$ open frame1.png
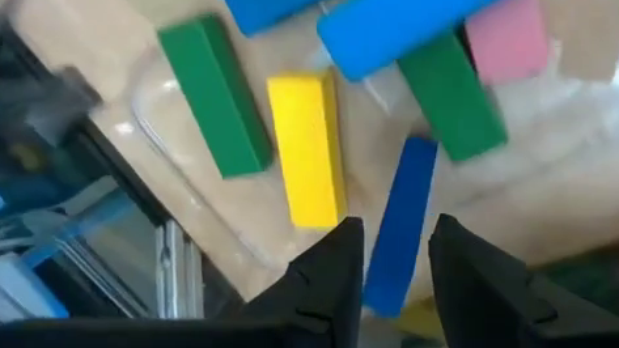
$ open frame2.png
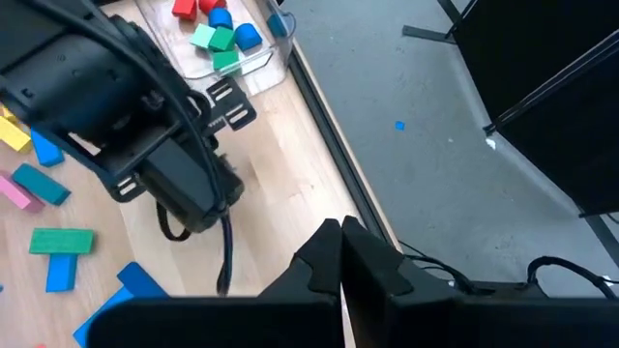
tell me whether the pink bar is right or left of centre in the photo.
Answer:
left
